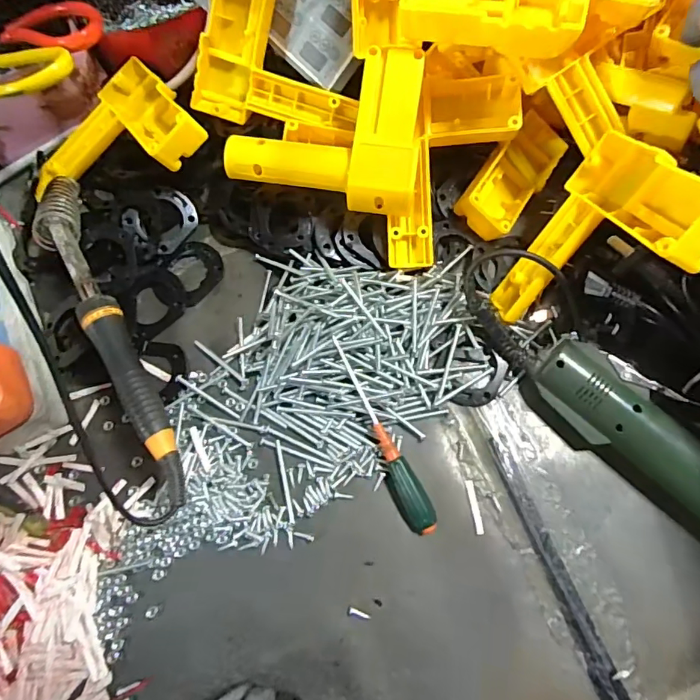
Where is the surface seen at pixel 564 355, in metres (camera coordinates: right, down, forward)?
(0.150, 0.002, 0.331)

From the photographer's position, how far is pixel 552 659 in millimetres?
319

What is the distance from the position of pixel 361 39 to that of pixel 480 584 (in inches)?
15.64

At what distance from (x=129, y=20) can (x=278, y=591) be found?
0.485 m

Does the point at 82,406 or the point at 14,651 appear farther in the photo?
the point at 82,406

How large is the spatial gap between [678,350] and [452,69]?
27.7 cm

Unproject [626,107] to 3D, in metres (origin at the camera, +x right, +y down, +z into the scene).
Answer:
(0.201, -0.176, 0.322)

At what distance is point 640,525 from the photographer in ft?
1.108

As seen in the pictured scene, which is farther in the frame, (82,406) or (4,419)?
(82,406)

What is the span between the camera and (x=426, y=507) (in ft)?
1.083

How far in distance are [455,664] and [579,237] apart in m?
0.284

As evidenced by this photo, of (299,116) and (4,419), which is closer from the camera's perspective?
(4,419)

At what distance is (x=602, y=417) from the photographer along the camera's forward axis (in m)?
0.325

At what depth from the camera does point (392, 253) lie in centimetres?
36.3

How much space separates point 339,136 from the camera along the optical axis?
0.380 metres

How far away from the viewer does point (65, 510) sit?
1.163 feet

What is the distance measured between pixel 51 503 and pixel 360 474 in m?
0.218

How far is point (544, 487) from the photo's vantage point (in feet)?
1.132

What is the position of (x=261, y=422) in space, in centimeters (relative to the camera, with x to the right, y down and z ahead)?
(-6.5, 5.1, 36.4)

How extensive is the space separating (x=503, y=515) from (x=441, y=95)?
1.033 ft

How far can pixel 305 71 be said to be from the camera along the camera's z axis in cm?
37.9
